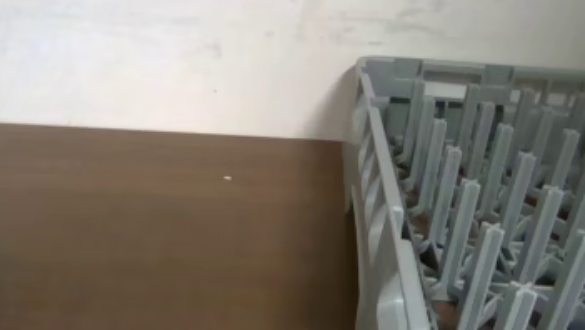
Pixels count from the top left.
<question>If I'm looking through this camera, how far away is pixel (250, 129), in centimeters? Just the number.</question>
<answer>62.2</answer>
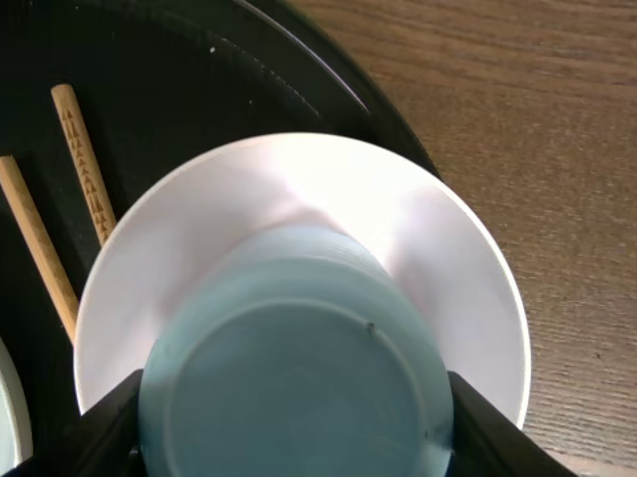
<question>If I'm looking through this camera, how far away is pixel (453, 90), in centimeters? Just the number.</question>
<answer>16.8</answer>
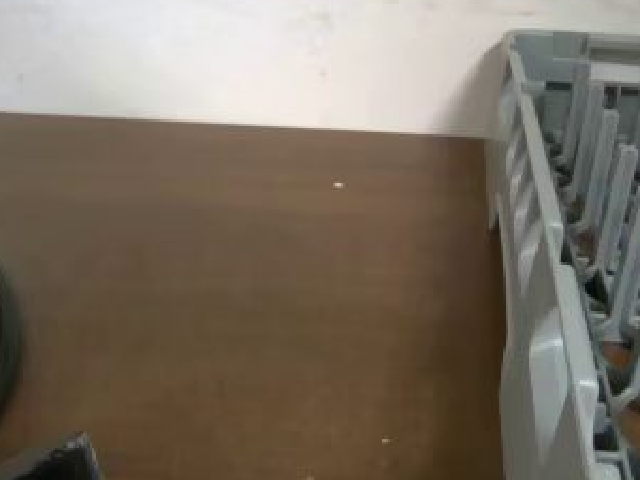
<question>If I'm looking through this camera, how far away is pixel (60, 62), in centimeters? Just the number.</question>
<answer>63.2</answer>
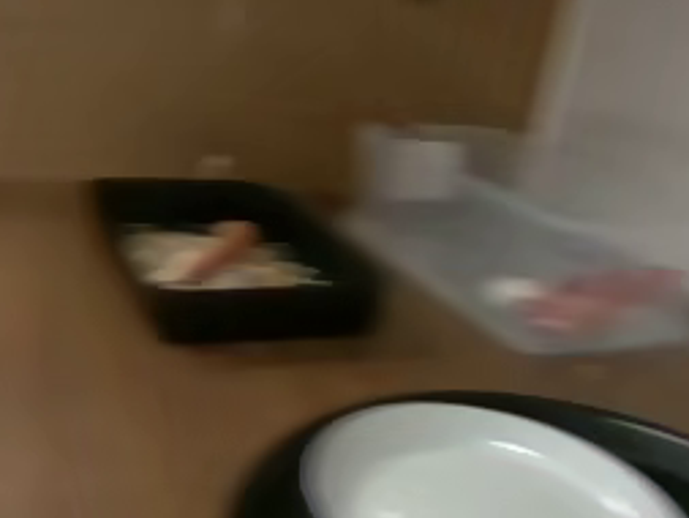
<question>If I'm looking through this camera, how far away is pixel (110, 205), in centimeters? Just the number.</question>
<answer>80.9</answer>
